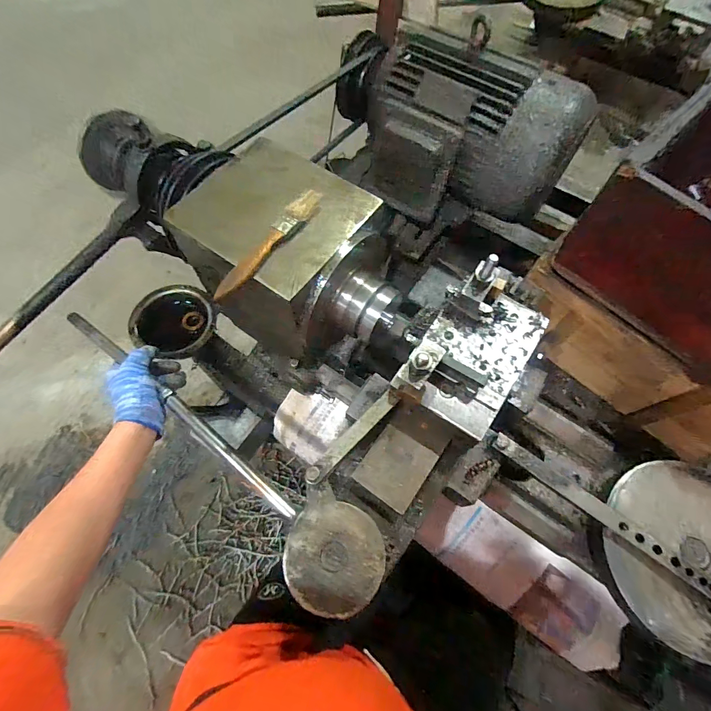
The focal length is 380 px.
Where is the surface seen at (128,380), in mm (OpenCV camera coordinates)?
(-269, 29, 452)

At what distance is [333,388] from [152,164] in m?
0.359

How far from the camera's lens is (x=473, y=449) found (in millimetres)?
441

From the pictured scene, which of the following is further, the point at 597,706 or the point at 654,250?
the point at 597,706

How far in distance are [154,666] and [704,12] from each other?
2028mm

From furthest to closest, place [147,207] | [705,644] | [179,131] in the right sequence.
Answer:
1. [179,131]
2. [147,207]
3. [705,644]

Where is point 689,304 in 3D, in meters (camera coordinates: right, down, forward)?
(0.377, -0.058, 0.431)

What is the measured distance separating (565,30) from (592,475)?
1102 mm

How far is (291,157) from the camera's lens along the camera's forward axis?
425 mm

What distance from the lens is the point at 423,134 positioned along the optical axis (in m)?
0.509

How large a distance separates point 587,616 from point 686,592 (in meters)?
0.143

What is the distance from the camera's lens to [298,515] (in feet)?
1.293

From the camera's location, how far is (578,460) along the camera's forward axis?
18.74 inches

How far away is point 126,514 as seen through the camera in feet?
3.919

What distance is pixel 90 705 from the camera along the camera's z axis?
41.19 inches

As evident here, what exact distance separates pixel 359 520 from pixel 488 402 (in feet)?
0.605

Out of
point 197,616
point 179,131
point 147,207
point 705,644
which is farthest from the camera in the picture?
point 197,616

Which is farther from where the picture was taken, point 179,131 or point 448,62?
point 179,131

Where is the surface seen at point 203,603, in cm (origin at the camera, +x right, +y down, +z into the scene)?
(-44.0, 72.0, 110.5)

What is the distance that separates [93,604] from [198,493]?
39.5 centimetres

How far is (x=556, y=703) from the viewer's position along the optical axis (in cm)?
100.6

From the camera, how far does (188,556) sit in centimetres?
115.4

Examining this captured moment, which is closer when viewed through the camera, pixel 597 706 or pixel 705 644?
pixel 705 644
